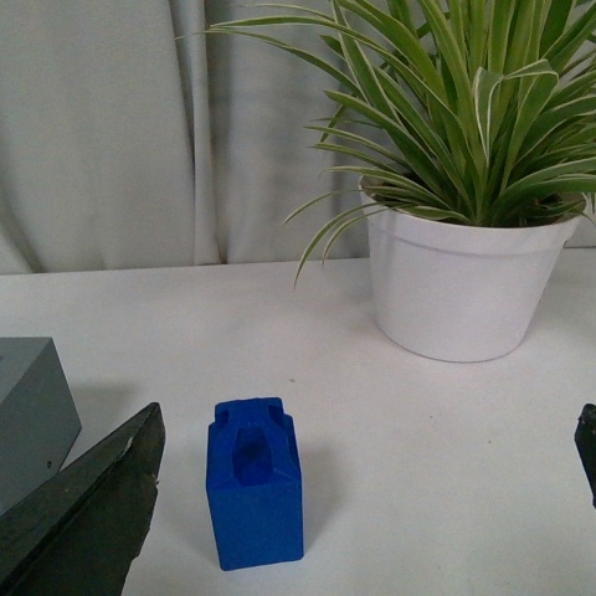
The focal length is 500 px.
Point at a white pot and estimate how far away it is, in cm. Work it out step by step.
Location: (458, 288)
Endpoints: (373, 285), (542, 290)
Apparent span = sqrt((542 - 373)**2 + (290 - 285)**2) = 169 px
Physical span ~ 13.3 cm
Distance from the camera = focal length * physical span / apparent span = 500 * 13.3 / 169 = 39.3 cm
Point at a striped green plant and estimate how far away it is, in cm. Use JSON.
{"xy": [510, 108], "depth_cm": 31.0}
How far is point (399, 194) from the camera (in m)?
0.379
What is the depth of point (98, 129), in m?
0.460
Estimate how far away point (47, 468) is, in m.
0.296
